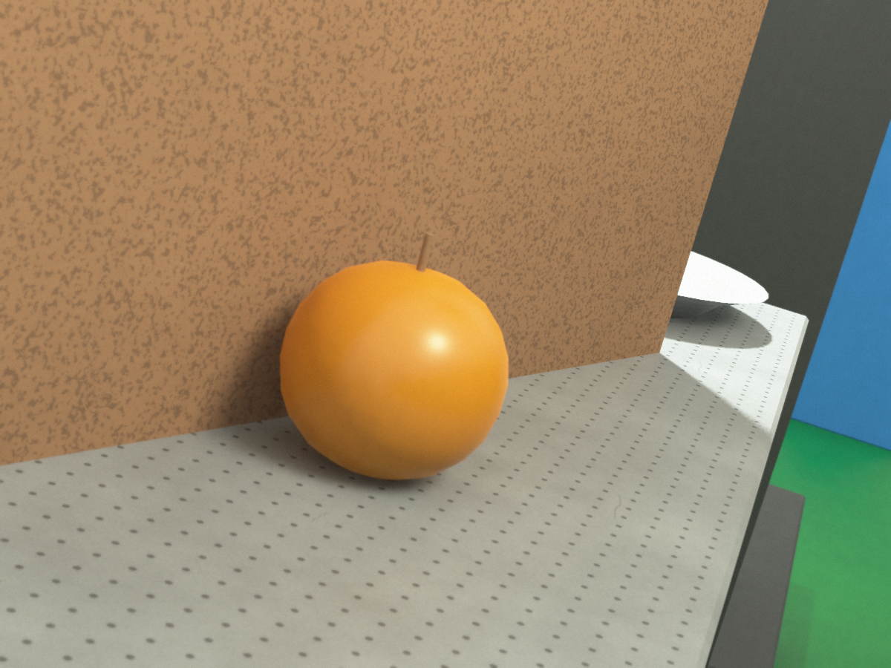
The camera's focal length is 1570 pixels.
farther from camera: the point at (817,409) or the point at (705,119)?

The point at (817,409).

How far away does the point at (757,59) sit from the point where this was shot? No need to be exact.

1011 mm.

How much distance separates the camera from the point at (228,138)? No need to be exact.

390 mm.

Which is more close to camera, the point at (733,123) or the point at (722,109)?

The point at (722,109).

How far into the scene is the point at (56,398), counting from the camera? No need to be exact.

373 mm.

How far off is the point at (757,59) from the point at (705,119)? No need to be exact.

424 mm.

